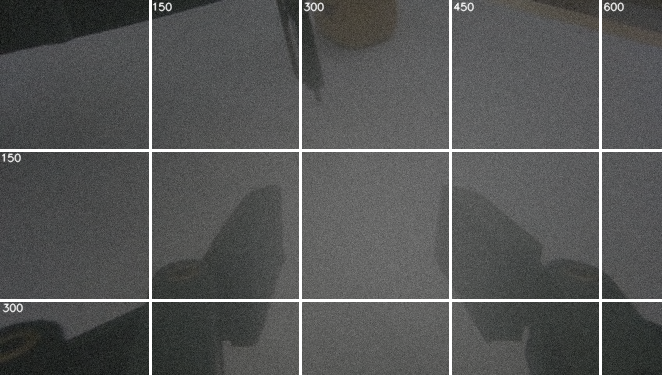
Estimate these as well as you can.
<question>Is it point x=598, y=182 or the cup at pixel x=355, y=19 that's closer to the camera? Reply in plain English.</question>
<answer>The closer one is point x=598, y=182.</answer>
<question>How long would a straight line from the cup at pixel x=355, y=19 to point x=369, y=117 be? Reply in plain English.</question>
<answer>approx 0.117 metres</answer>
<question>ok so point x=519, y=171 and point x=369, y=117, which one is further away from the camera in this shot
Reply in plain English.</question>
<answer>Point x=369, y=117, by depth.</answer>
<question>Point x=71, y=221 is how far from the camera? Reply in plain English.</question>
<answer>It's 0.188 metres away.</answer>
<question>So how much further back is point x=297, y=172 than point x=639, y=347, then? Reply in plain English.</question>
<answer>Around 0.155 metres, I think.</answer>
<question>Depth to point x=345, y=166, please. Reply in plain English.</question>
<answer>It's about 0.205 metres away.</answer>
